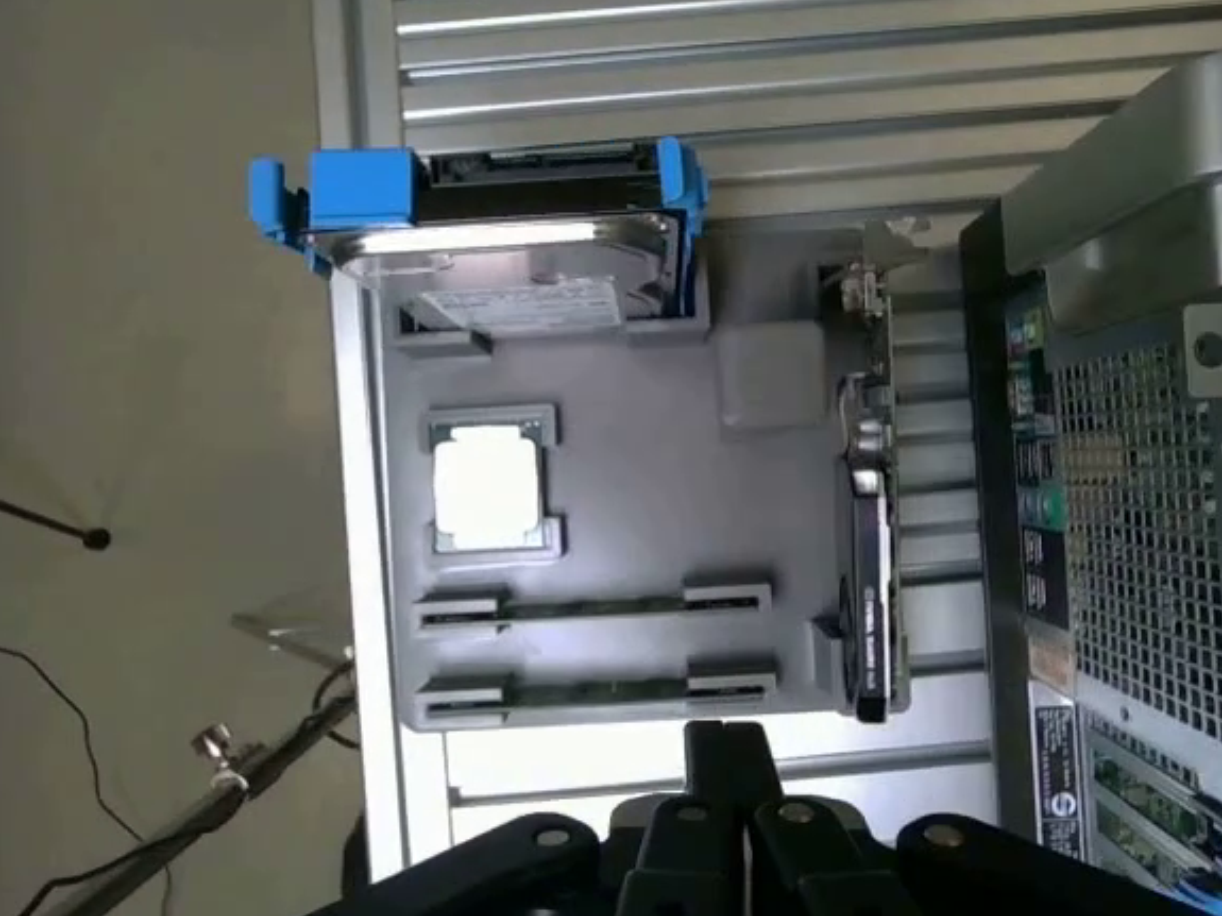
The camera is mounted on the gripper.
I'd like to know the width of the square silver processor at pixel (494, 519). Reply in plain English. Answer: Something like 0.046 m.
